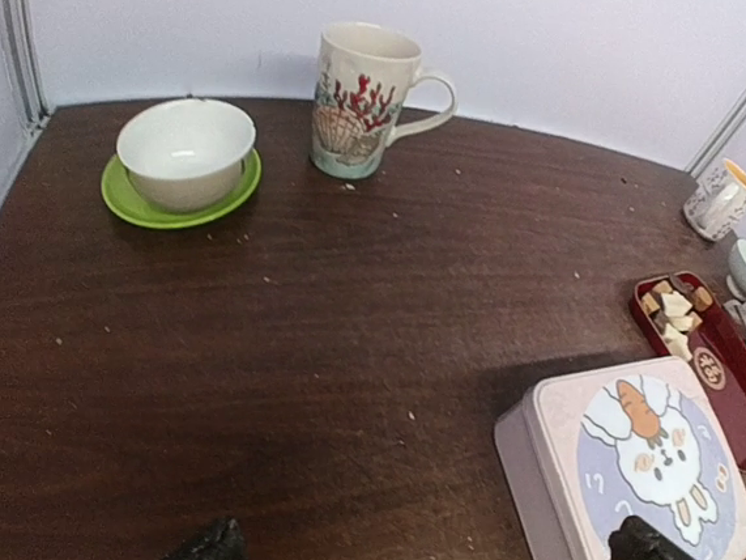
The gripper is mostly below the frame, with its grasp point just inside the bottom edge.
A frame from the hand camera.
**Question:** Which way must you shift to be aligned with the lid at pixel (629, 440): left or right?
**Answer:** right

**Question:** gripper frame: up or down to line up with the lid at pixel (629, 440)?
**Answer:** down

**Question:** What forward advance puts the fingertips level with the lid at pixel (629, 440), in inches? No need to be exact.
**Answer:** 6

